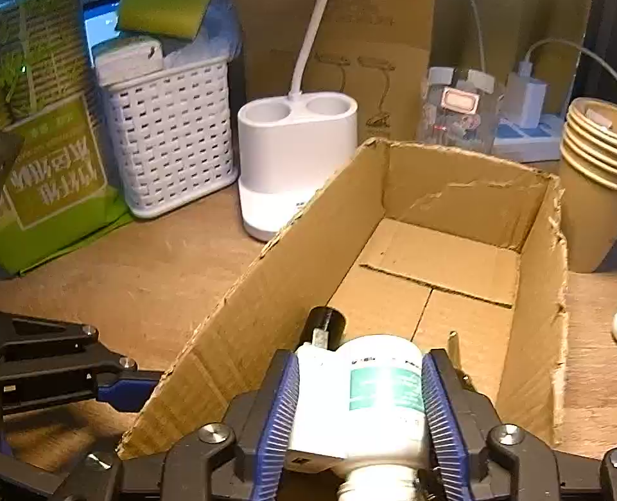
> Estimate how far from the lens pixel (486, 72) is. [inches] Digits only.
13.9
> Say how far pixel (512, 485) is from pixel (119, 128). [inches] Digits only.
11.4
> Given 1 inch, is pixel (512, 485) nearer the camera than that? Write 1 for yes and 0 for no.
0
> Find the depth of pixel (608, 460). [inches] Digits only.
2.1
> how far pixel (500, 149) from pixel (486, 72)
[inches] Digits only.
3.6
